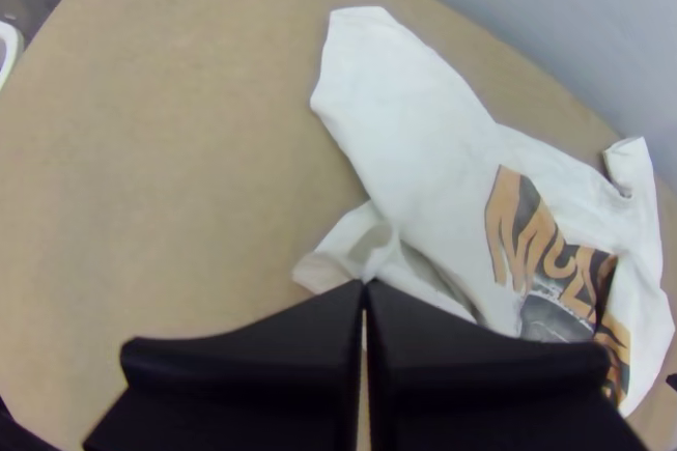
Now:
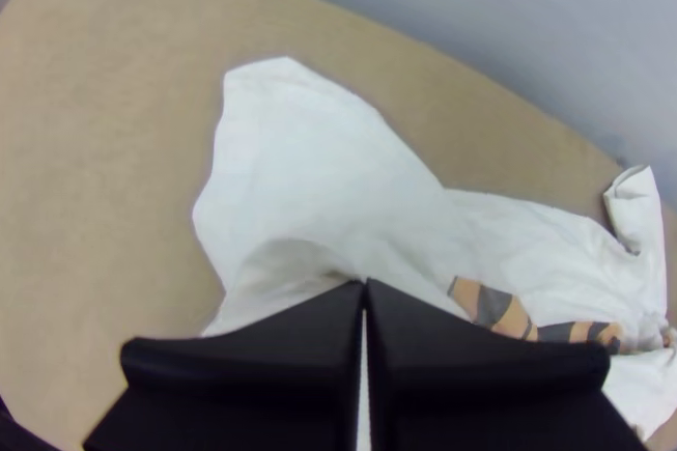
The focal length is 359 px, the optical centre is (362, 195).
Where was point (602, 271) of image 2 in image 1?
[601, 210]
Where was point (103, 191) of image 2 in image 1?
[220, 87]
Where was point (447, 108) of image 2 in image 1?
[481, 64]
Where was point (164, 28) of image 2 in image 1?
out of view
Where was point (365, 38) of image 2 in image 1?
[422, 7]
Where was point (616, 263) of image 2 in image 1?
[612, 207]
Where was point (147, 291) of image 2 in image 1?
[253, 164]
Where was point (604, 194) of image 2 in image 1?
[604, 151]
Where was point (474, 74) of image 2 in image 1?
[501, 43]
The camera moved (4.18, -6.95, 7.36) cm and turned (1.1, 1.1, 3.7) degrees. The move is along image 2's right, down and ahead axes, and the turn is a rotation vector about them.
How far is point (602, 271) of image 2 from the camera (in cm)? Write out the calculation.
In image 1: (601, 210)
Lens distortion: too large to triangulate
Depth by eye ≈ 29.6 cm
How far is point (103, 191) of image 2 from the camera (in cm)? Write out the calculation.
In image 1: (220, 87)
Lens distortion: too large to triangulate
Depth by eye ≈ 18.2 cm
